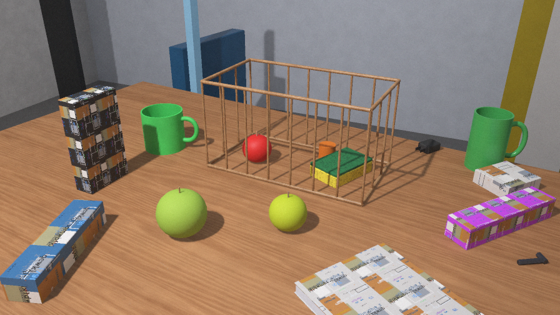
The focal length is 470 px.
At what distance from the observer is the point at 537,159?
6.541 ft

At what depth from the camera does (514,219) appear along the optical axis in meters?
0.739

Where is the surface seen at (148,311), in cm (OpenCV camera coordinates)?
(-16.6, 19.4, 59.7)

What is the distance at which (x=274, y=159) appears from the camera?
3.212ft

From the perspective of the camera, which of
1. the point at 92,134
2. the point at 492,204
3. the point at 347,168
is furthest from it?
the point at 347,168

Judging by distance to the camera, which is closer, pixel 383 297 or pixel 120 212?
pixel 383 297

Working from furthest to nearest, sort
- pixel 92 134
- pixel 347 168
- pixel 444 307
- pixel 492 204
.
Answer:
1. pixel 347 168
2. pixel 92 134
3. pixel 492 204
4. pixel 444 307

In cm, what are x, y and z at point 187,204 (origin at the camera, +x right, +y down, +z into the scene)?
(-13.8, 6.9, 70.2)

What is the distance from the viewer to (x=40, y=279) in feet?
1.975

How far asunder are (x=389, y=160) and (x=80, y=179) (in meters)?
0.586

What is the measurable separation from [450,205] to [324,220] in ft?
0.748

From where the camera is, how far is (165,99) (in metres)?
1.305

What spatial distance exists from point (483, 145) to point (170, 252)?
610mm

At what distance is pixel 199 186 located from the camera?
87.9cm

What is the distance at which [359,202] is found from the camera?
0.818 meters

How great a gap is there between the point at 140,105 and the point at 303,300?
831 millimetres

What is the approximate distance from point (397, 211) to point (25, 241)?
59.6cm

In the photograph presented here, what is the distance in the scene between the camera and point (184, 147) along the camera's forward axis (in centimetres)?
102.4

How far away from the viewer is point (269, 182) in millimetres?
888

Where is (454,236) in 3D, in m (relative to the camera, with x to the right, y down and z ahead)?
(0.268, 0.121, 0.726)

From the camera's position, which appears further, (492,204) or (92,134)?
(92,134)

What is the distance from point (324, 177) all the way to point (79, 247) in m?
0.434
